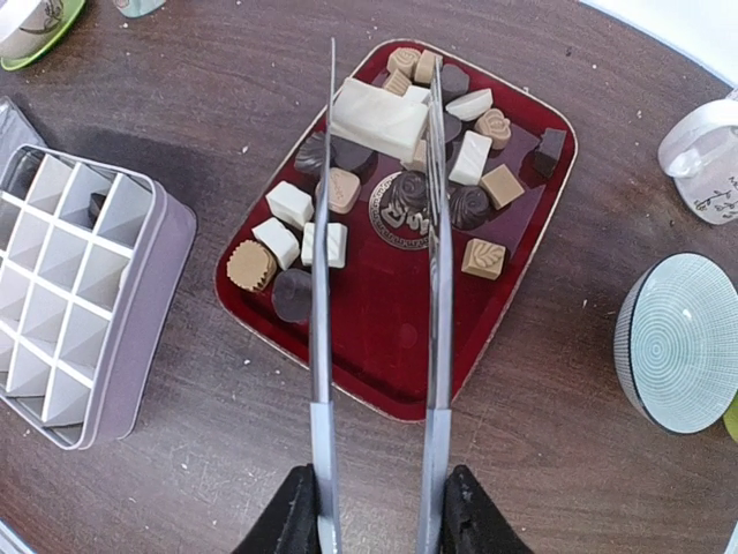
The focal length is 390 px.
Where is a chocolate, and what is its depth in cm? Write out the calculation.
Position in the image: (469, 208)
Opposite edges: (469, 187), (469, 230)
Size in pixels = 230 - 187 = 43 px
Actual size: about 2.8 cm
Distance from the camera = focal length * actual size / size in pixels = 390 * 2.8 / 43 = 25.4 cm
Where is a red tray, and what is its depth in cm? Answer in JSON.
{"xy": [381, 294], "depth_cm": 24.5}
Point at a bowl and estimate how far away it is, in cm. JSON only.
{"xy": [677, 320], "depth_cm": 22.0}
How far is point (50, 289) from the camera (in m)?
0.20
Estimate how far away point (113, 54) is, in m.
0.30
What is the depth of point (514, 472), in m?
0.22
